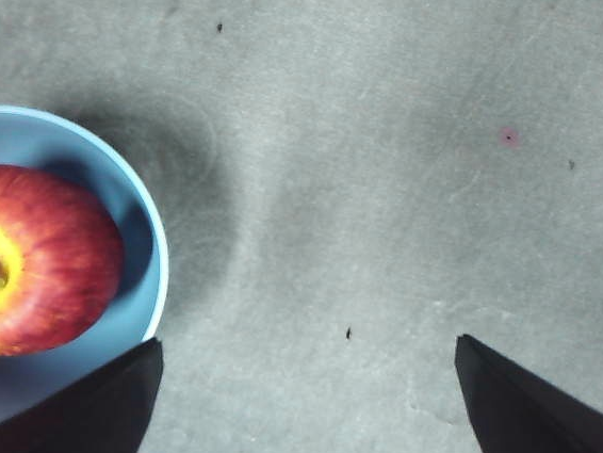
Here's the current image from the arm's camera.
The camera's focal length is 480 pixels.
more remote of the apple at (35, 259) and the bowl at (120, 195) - the bowl
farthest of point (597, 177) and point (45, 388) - point (597, 177)
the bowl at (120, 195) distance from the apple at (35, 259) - 6.4cm
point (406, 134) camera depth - 24.8cm
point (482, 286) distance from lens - 24.6cm
